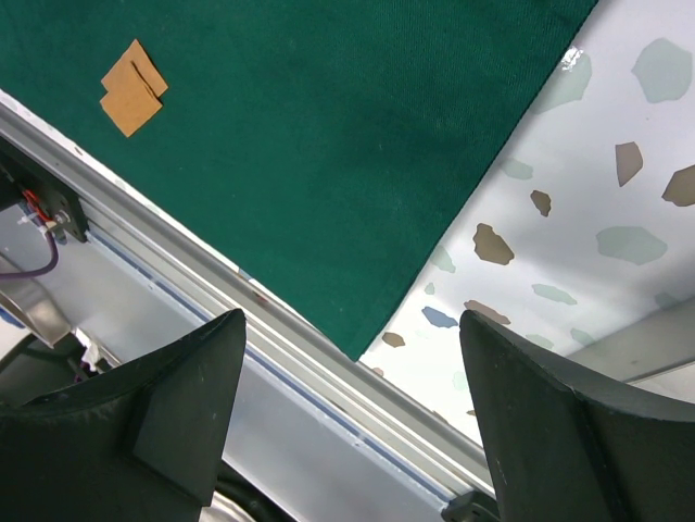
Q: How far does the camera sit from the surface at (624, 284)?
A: Measured from the camera, the surface at (624, 284) is 15 cm away.
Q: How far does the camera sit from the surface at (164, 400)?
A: Measured from the camera, the surface at (164, 400) is 9 cm away.
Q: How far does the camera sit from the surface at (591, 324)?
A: Measured from the camera, the surface at (591, 324) is 16 cm away.
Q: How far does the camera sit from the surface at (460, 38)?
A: Measured from the camera, the surface at (460, 38) is 12 cm away.
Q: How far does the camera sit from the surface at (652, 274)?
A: Measured from the camera, the surface at (652, 274) is 14 cm away.
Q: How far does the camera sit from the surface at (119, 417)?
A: Measured from the camera, the surface at (119, 417) is 7 cm away.
